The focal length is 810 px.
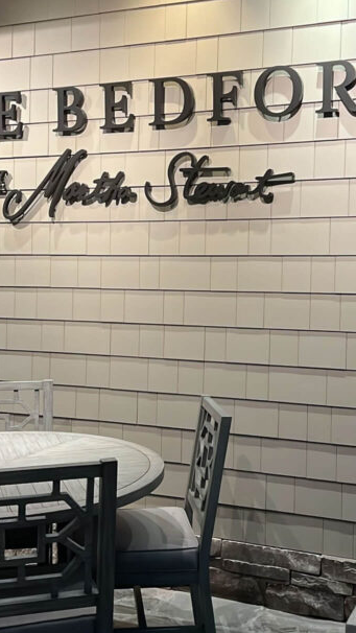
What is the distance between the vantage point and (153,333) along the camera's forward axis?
11.9 ft

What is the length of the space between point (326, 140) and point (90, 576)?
197 centimetres

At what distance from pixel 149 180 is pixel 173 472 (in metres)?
1.31

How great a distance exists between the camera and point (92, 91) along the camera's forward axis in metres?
3.68

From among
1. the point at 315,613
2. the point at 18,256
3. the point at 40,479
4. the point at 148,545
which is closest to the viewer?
the point at 40,479

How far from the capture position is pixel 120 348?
12.1 feet

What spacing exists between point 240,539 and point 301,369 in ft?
2.59

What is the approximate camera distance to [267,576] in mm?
3403

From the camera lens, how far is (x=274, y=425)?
3386 mm

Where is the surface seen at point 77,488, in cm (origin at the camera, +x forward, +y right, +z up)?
(245, -30, -52)

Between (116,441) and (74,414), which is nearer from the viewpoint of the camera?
(116,441)

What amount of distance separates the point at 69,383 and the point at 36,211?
0.83 metres

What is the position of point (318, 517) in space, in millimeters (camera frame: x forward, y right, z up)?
(3317, 578, -824)

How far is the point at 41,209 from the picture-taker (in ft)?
12.5

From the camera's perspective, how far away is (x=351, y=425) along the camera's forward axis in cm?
325

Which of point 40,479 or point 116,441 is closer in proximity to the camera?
point 40,479

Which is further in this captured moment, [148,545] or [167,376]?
[167,376]

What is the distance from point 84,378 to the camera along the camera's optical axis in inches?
149

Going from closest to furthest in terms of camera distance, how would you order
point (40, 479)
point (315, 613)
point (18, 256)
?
point (40, 479), point (315, 613), point (18, 256)

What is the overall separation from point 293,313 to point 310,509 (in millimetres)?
806

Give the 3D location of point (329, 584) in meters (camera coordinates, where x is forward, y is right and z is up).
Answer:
(3.29, 0.61, -1.09)

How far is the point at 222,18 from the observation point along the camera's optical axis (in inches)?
134

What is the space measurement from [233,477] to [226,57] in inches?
70.3
